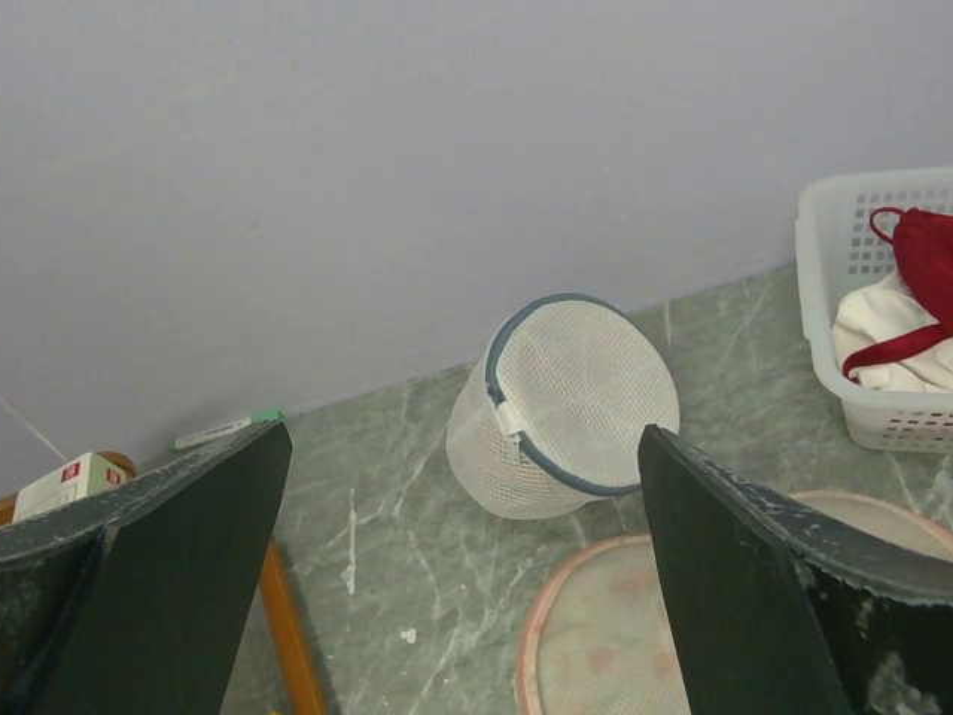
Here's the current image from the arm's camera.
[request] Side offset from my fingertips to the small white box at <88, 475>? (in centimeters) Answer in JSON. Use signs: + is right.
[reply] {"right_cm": -25.0}
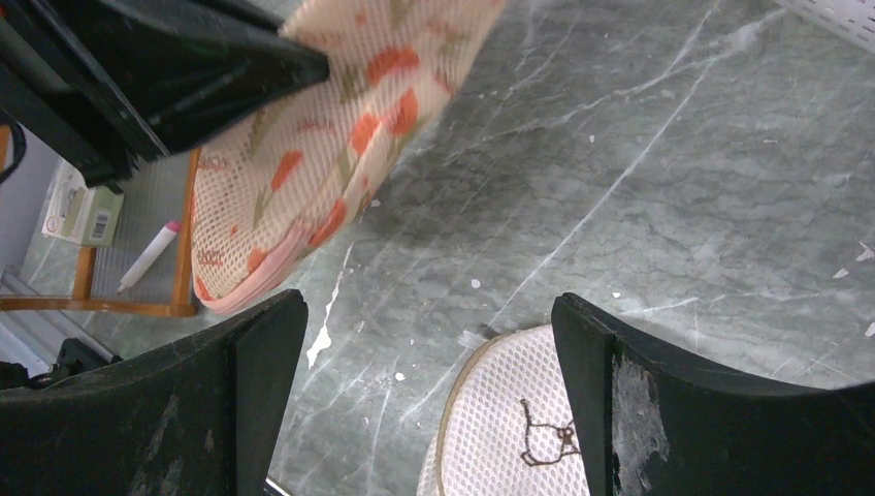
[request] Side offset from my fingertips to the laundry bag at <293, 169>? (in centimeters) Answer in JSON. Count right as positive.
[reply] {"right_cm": -6.4}
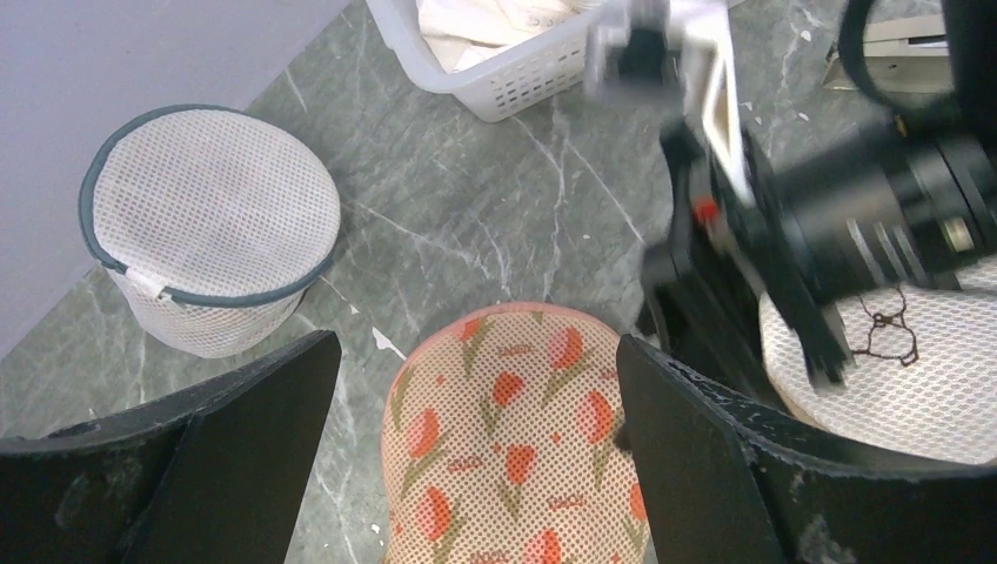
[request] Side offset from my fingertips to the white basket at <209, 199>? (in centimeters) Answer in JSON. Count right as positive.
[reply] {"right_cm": -19.9}
